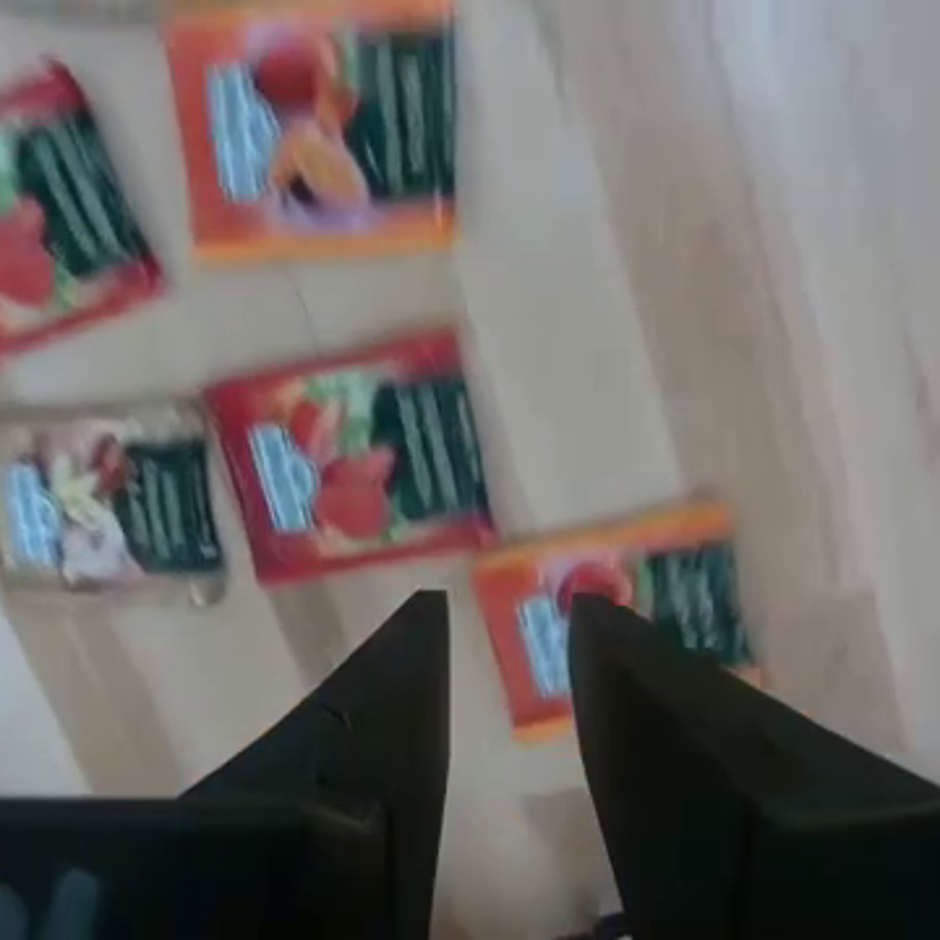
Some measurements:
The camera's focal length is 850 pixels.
Are the gripper fingertips closer than 30 centimeters to the orange tea sachet at column 536, row 638? Yes or no?

Yes.

